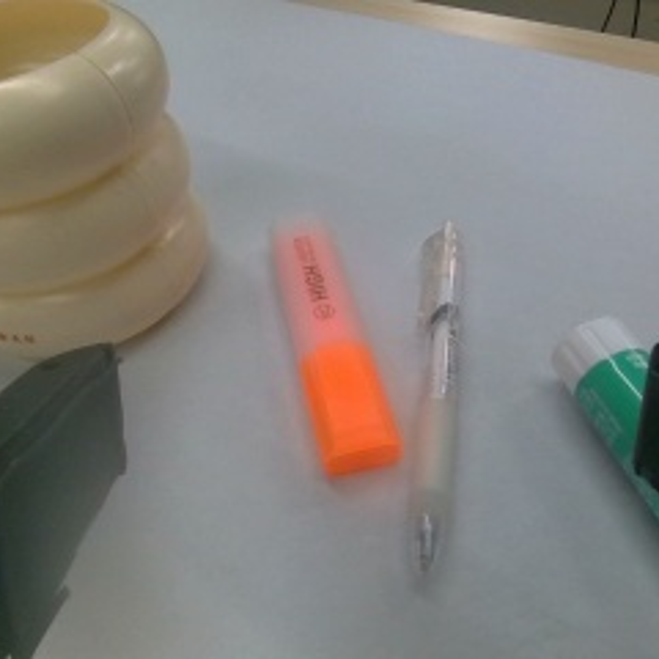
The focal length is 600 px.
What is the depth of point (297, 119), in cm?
33.4
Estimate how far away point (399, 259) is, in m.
0.244
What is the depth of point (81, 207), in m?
0.179
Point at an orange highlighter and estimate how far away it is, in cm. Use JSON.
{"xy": [358, 435], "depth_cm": 17.2}
